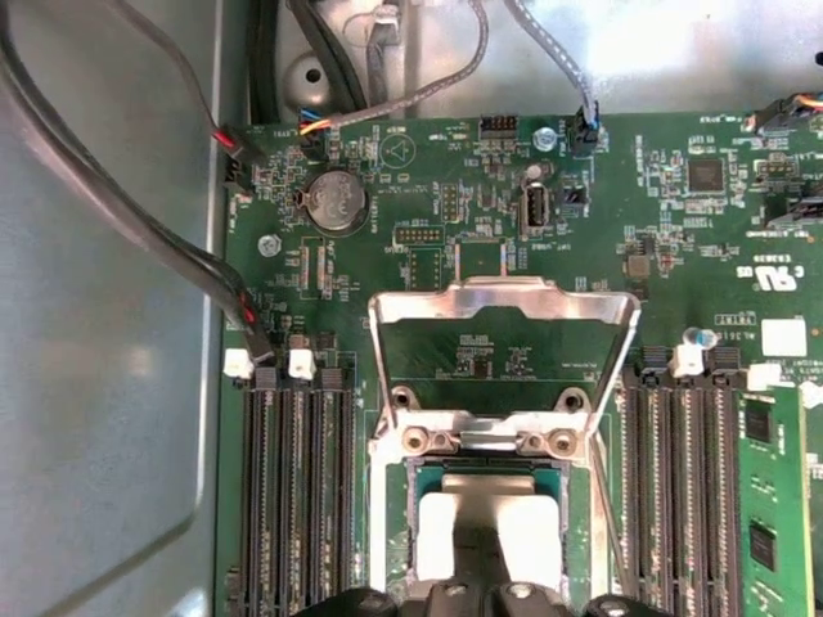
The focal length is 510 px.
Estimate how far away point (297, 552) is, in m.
0.167
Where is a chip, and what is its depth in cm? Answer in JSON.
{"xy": [704, 170], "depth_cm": 16.7}
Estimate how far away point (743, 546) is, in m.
0.152
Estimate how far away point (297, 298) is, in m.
0.176
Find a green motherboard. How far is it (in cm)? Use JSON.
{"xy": [664, 217], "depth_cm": 16.7}
